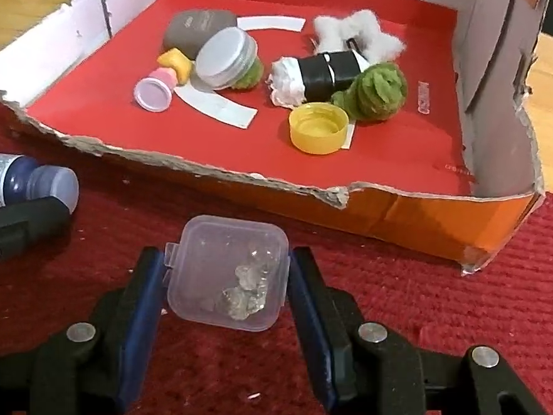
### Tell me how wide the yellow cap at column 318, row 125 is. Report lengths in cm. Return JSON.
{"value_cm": 3.0}

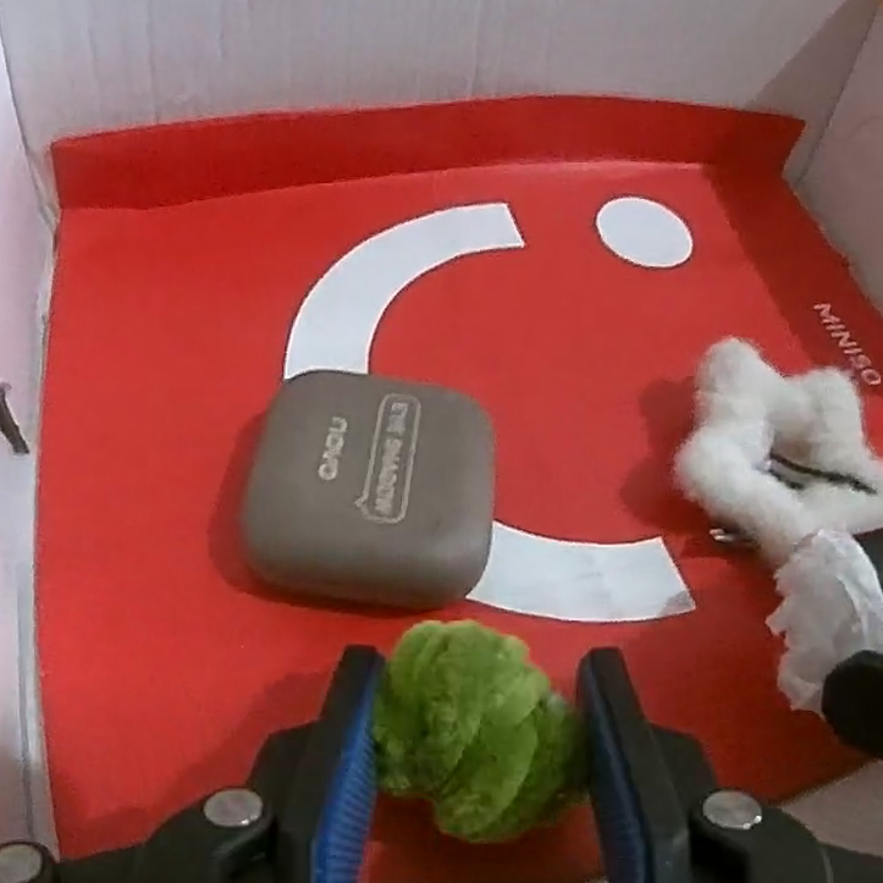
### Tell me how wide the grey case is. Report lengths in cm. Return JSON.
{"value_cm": 4.7}

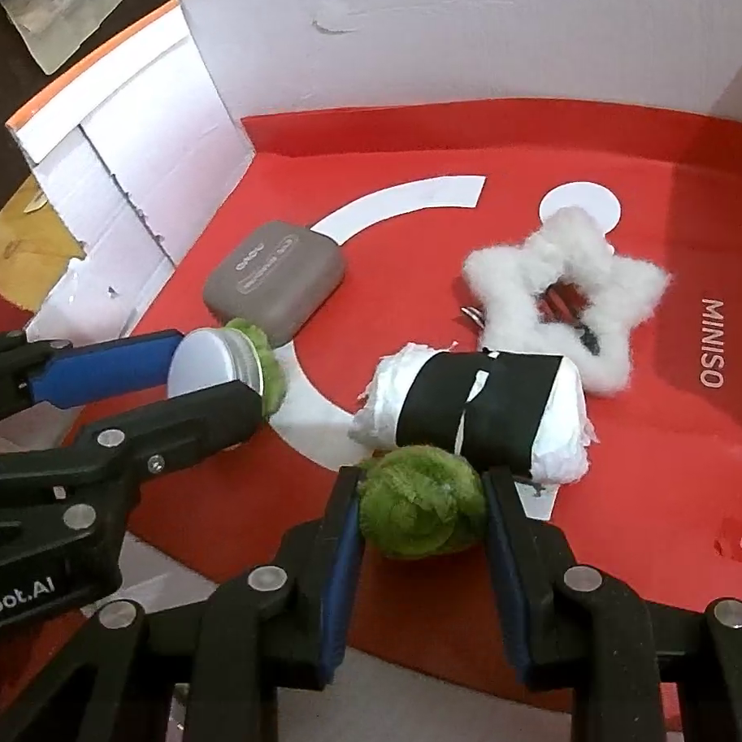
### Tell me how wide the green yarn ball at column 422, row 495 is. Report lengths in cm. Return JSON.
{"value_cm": 2.8}

